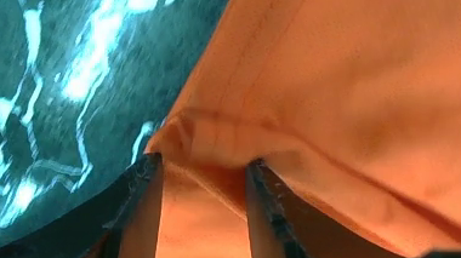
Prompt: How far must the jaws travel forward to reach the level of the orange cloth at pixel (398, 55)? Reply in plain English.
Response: 1.8 cm ahead.

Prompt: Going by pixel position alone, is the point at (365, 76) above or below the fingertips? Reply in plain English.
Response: The point at (365, 76) appears above the fingertips in the image.

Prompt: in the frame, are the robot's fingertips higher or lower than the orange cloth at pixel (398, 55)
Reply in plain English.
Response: The robot's fingertips are lower in the frame.

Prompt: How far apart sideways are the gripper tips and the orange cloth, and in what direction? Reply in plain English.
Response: Should be 5.6 cm right.

